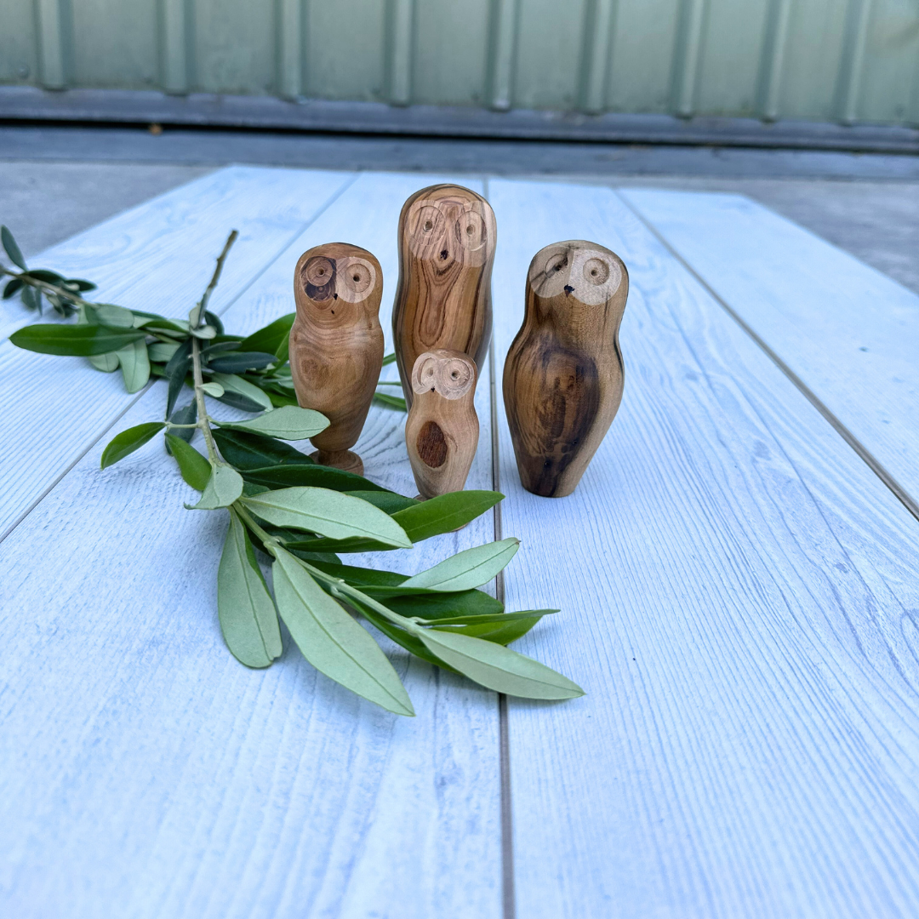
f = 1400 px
> What would you say the width of the green leaf at pixel <334, 639> is? Measure in inches.
0.7 inches
> Tell me the distance from the camera to the tallest wooden owl at pixel <444, 276>. Measure in inches.
20.5 inches
> how big is the wooden owl figurine at pixel <566, 363> lengthwise
Measure in inches.
3.8 inches
> The wooden owl figurine at pixel <566, 363> is how far from the camera? Measure in inches.
20.3 inches
> Before I do anything, I need to know how wide the tallest wooden owl at pixel <444, 276> is. Measure in inches.
1.3 inches
> What's the minimum gripper opening that fits around the wooden owl figurine at pixel <566, 363>? Measure in inches.
1.7 inches
